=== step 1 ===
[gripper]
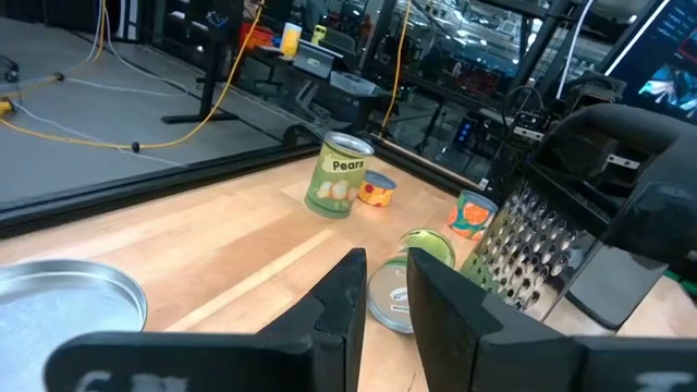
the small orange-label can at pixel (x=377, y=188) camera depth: 0.54 meters.
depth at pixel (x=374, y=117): 2.35 meters.
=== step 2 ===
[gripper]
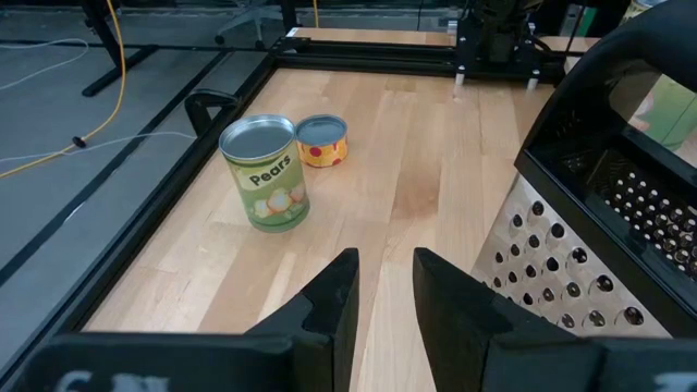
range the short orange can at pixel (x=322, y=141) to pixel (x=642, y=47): 0.33 meters.
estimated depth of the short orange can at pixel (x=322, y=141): 0.41 meters.
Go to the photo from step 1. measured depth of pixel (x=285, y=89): 3.81 meters.
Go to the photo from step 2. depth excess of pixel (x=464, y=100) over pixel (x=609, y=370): 0.48 meters.
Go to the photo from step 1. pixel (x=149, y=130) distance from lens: 2.34 meters.
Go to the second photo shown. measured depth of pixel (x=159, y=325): 0.29 meters.
